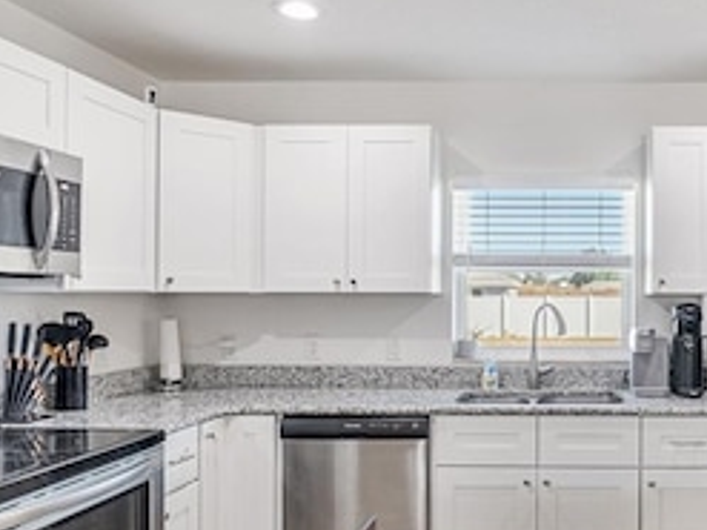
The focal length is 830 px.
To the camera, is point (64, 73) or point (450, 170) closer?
point (64, 73)

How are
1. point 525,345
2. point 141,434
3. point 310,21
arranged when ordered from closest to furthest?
point 141,434
point 310,21
point 525,345

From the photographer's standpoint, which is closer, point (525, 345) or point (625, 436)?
point (625, 436)

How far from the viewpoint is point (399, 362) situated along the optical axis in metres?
4.29

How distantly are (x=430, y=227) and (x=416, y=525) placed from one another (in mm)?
1355

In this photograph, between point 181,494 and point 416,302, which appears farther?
point 416,302

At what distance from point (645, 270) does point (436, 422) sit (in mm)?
1301

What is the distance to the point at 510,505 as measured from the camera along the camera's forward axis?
344cm

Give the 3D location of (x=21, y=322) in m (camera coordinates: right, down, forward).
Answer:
(-1.18, 0.22, 3.55)

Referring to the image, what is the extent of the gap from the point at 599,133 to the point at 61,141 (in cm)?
238

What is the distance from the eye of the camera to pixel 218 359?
450cm

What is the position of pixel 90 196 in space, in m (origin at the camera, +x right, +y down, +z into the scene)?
(-0.91, -0.25, 3.44)

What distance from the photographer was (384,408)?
3591mm

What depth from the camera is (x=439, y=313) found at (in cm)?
426

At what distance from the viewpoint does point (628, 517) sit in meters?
3.29

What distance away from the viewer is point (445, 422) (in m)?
3.53

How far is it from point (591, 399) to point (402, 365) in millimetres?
1014

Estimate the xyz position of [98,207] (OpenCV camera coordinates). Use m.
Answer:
(-0.90, -0.21, 3.50)

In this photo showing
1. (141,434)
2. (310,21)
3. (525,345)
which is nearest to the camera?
(141,434)

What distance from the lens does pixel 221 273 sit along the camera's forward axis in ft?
13.3

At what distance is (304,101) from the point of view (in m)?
4.49

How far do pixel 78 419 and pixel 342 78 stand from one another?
203 centimetres

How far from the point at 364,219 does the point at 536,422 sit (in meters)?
1.27
